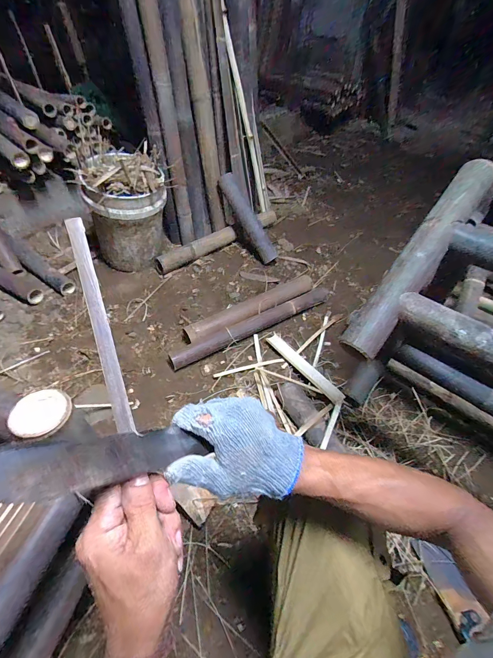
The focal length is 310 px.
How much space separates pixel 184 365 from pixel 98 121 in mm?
1274

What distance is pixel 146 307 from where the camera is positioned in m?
1.23

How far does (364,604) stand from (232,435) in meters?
0.31

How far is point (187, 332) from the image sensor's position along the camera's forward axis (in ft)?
3.58

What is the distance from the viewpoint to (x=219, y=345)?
3.555 feet

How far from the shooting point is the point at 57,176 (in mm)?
1408

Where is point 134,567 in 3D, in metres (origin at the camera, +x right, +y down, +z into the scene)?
(-0.078, 0.165, 0.213)

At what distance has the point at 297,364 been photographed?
1.04 meters

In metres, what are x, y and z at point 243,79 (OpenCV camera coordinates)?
(-0.015, -1.106, 1.366)

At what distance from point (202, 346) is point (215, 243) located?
647mm

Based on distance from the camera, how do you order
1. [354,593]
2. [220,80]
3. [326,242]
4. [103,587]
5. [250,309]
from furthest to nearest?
[326,242] → [220,80] → [250,309] → [354,593] → [103,587]

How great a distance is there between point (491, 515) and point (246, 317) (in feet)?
2.95

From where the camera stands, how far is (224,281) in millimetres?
1371

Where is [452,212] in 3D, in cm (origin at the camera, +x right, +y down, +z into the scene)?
(39.1, -22.0, 58.4)

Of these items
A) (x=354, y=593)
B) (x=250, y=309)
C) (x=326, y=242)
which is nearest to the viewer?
(x=354, y=593)

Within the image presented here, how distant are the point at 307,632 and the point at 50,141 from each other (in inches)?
73.08

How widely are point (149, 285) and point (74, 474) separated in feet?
3.87

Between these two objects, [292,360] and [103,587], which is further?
[292,360]

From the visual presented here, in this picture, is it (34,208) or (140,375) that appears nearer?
(140,375)

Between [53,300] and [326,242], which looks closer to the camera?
[53,300]

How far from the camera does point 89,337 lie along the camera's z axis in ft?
3.60

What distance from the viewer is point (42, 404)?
40.2cm

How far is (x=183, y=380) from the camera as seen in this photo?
1.02m
